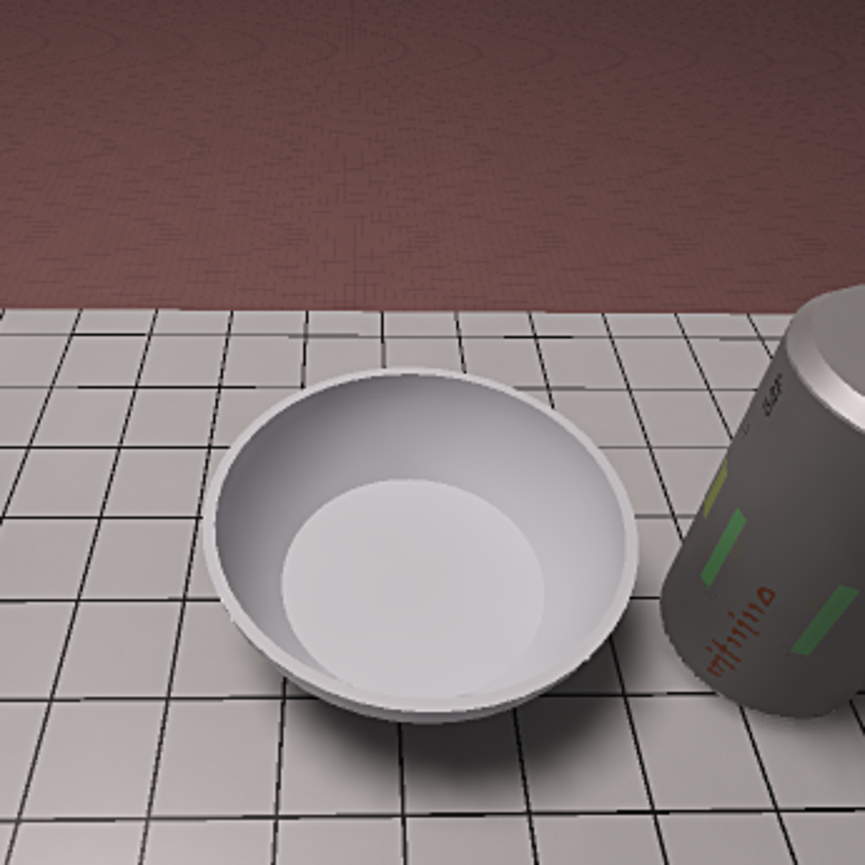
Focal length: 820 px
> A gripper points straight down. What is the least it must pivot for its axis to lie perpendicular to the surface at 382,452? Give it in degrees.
57
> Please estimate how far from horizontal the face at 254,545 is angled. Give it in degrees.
59
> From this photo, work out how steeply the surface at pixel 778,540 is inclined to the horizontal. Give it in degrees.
90
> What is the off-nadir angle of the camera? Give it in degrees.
45
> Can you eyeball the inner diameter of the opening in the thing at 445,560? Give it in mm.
125
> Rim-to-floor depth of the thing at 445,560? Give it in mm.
37
